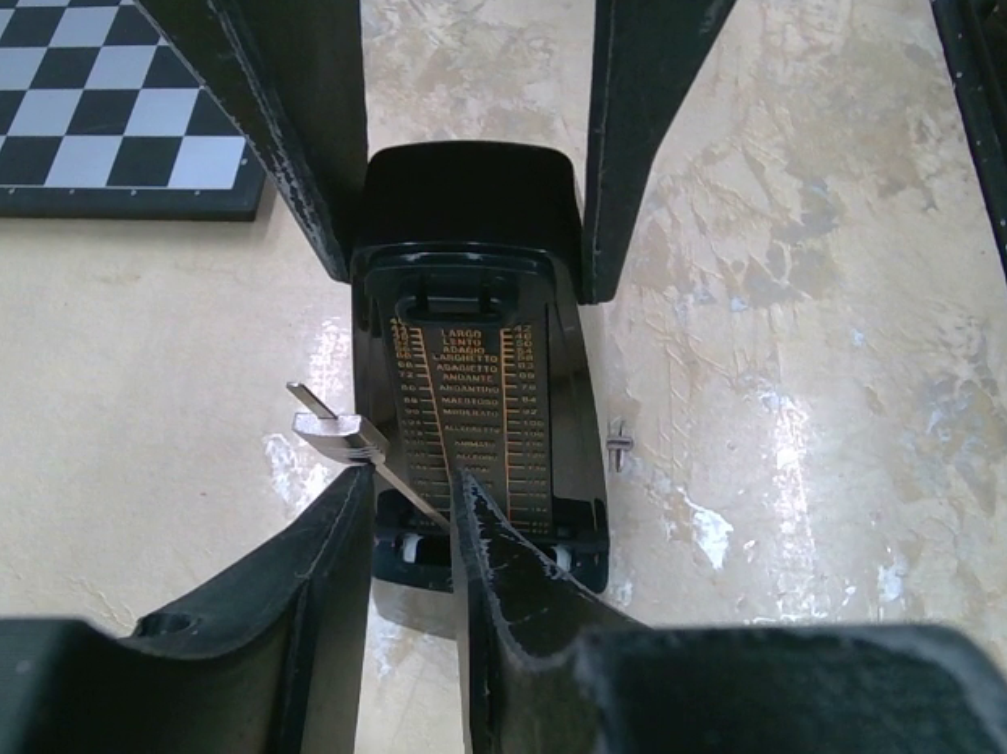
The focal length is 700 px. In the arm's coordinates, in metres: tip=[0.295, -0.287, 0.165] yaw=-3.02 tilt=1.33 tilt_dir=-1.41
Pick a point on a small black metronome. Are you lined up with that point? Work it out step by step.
Small black metronome: at (470, 372)
Spot straight below the gripper: (474, 603)
Gap right in the picture ≈ 0.014 m
Gap up in the picture ≈ 0.019 m
Picture right, in the arm's axes = (cos(yaw), sin(yaw)) = (cos(-3.02), sin(-3.02)) = (-0.993, -0.121)
Picture up, in the arm's axes = (-sin(yaw), cos(yaw)) = (0.121, -0.993)
Move = gap right * picture right + gap up * picture up = 0.014 * (-0.993, -0.121) + 0.019 * (0.121, -0.993) = (-0.012, -0.021) m
Goal = tip + move = (0.295, -0.287) + (-0.012, -0.021) = (0.283, -0.308) m
Length of the move = sqrt((-0.012)^2 + (-0.021)^2) = 0.024 m
Lined up (within 0.02 m)? 0.024 >= 0.02, so no
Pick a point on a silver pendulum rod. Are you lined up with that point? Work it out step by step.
Silver pendulum rod: at (412, 492)
Spot straight below the gripper: (474, 603)
Gap right in the picture ≈ -0.008 m
Gap up in the picture ≈ 0.012 m
Picture right, in the arm's axes = (cos(yaw), sin(yaw)) = (cos(-3.02), sin(-3.02)) = (-0.993, -0.121)
Picture up, in the arm's axes = (-sin(yaw), cos(yaw)) = (0.121, -0.993)
Move = gap right * picture right + gap up * picture up = -0.008 * (-0.993, -0.121) + 0.012 * (0.121, -0.993) = (0.009, -0.011) m
Goal = tip + move = (0.295, -0.287) + (0.009, -0.011) = (0.304, -0.298) m
Length of the move = sqrt(0.009^2 + (-0.011)^2) = 0.014 m
Lined up (within 0.02 m)? 0.014 < 0.02, so yes
